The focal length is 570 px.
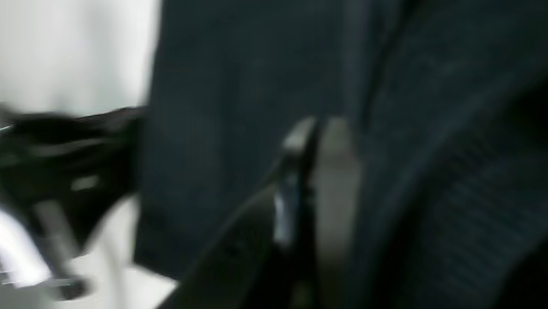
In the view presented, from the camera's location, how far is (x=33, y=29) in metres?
0.484

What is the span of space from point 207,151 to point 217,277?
0.219 meters

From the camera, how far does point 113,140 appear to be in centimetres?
33.4

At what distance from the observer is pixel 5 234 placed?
1.009 feet

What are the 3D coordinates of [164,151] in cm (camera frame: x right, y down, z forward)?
(-5.6, 0.0, 31.7)

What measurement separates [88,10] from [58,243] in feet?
0.597

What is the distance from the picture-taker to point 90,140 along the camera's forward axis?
1.101 feet

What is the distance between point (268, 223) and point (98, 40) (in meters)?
0.359

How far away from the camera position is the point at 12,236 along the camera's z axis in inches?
12.16

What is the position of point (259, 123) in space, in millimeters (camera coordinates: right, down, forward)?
(-5, -14, 276)

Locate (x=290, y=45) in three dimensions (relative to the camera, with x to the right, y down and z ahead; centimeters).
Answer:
(0.9, -4.9, 26.7)

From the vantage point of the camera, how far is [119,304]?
394 millimetres

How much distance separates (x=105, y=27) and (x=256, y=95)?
0.180 meters

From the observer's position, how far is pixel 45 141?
1.096 ft

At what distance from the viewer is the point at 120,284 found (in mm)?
395

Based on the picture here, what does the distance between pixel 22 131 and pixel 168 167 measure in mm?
82

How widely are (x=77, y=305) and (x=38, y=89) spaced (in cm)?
16.9

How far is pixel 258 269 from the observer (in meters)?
0.081
